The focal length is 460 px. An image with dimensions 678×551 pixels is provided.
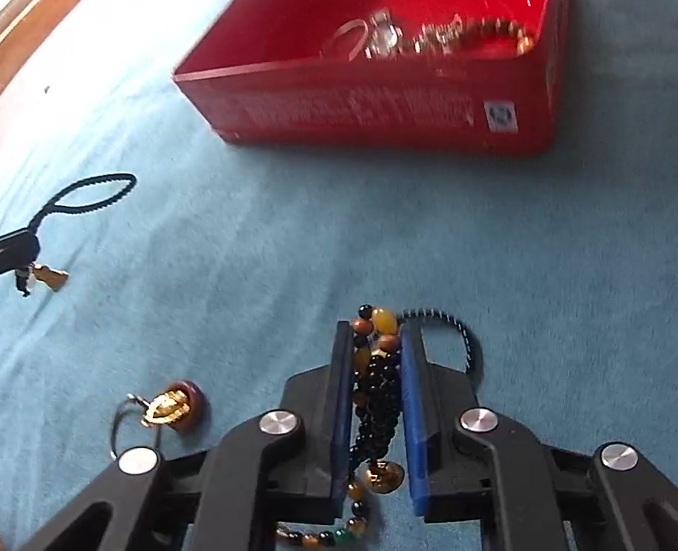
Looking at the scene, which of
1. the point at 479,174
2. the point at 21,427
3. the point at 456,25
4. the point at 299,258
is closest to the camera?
the point at 479,174

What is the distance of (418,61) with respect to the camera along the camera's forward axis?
7.47 inches

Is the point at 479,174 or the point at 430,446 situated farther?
the point at 479,174

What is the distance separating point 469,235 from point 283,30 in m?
0.27

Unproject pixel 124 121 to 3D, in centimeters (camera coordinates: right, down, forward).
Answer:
(-23.8, -16.0, 44.0)

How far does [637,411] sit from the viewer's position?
0.15 m

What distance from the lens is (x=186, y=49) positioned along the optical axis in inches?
18.13

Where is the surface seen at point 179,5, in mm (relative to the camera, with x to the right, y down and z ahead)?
(-249, -392, 568)

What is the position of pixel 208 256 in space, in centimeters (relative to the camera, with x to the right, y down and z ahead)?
(-8.3, -1.1, 28.5)

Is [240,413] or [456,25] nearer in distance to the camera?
[240,413]

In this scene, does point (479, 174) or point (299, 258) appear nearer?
point (479, 174)

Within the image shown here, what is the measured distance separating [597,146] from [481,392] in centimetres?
13.8

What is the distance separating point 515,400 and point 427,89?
0.15 meters

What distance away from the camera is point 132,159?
0.39m

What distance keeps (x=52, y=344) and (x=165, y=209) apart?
15.4cm

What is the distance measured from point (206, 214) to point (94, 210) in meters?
0.15

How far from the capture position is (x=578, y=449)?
0.506 ft

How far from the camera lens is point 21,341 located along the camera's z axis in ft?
1.16

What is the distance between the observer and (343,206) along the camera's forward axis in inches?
10.05

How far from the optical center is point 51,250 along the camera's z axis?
1.276ft

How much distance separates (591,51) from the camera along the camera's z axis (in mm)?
227

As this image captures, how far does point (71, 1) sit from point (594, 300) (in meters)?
1.84

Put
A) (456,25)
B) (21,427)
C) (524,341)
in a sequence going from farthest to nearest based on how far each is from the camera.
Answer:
(21,427), (456,25), (524,341)
